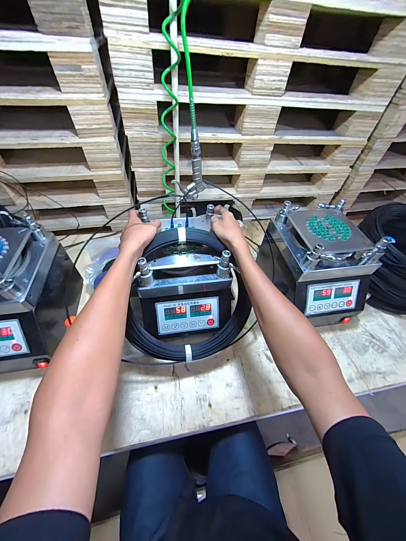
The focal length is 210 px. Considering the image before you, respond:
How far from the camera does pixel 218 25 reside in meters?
0.92

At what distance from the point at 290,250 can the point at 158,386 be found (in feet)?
1.63

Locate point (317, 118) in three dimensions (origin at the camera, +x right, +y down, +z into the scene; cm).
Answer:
(52.8, -70.3, 95.1)

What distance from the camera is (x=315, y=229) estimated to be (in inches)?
21.23

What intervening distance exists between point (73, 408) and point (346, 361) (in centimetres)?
68.8

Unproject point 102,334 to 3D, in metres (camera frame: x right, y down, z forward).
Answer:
(-0.126, 0.080, 0.257)

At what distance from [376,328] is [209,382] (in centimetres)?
57.5

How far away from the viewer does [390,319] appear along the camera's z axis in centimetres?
69.5

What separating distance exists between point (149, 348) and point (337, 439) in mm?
372

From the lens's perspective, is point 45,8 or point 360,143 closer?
point 45,8

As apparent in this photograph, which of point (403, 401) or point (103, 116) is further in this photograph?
point (403, 401)

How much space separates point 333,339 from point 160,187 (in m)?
0.86

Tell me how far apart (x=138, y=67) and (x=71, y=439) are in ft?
2.92

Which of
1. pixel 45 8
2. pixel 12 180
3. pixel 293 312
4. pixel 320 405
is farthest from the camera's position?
pixel 12 180

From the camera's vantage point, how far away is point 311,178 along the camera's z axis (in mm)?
1114

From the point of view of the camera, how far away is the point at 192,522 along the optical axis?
1.249 ft

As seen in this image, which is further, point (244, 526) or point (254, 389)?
point (254, 389)

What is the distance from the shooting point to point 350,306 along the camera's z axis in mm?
578

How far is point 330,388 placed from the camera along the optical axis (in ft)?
0.82

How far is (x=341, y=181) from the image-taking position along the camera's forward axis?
104.7 cm

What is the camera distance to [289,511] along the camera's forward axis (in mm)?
502

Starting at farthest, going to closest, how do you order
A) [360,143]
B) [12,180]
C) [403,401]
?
[403,401] > [360,143] > [12,180]

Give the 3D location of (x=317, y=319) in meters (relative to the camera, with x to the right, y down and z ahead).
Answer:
(0.378, 0.162, 0.679)
